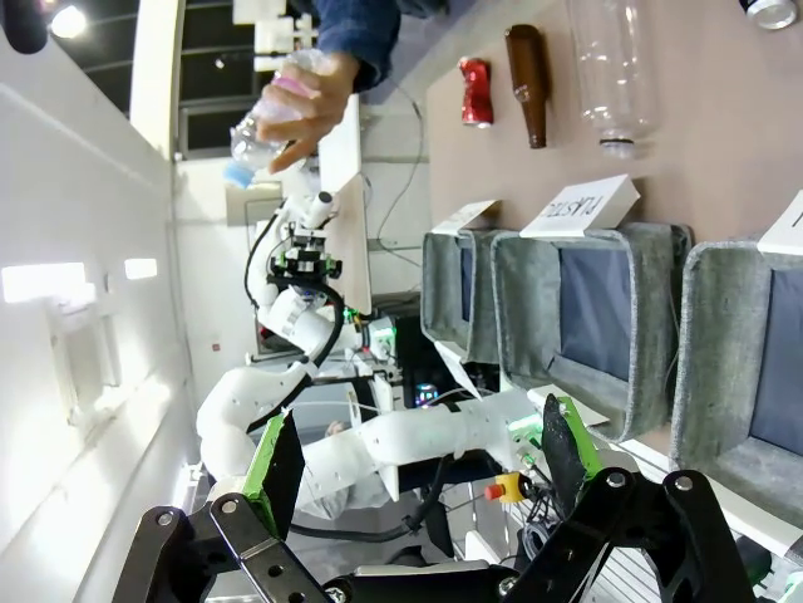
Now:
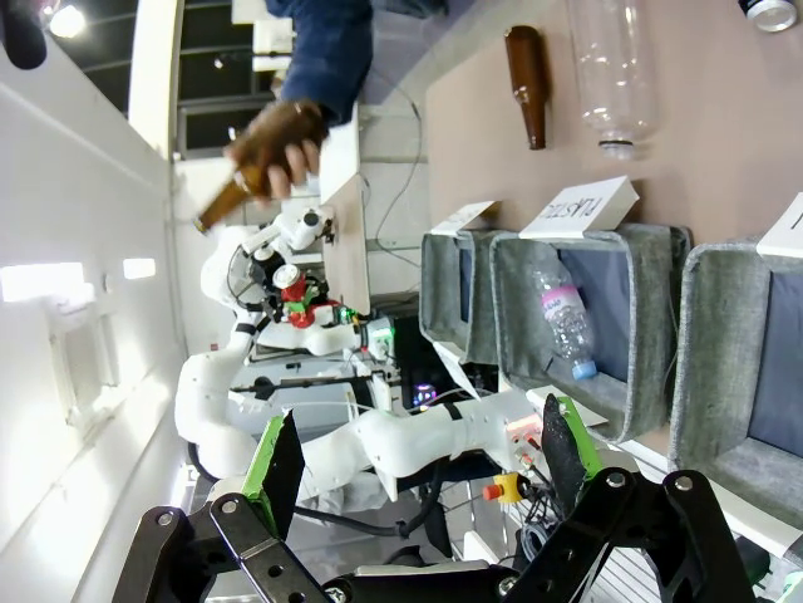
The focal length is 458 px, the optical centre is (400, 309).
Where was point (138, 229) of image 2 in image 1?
[140, 229]
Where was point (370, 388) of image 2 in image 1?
[372, 388]
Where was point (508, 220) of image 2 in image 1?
[509, 219]
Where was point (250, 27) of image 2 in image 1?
[251, 27]
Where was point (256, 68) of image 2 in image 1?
[257, 68]
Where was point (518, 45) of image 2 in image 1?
[519, 44]
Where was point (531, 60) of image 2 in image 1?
[532, 59]
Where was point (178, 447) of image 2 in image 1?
[180, 448]
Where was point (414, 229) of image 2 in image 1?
[415, 228]
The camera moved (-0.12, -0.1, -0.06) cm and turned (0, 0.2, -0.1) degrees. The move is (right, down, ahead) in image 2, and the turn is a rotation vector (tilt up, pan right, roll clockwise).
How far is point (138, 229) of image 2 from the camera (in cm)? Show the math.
In image 1: (140, 229)
Lens distortion: too large to triangulate
Estimated depth ≈ 380.6 cm
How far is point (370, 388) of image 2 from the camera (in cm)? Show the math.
In image 1: (372, 388)
Lens distortion: small
Corrected for the turn = (372, 388) rotated by (0, -0.2, 0.1) degrees = (370, 388)
Shift in x = 370 - 370 = 0 px, too small to triangulate
Estimated depth ≈ 229.6 cm
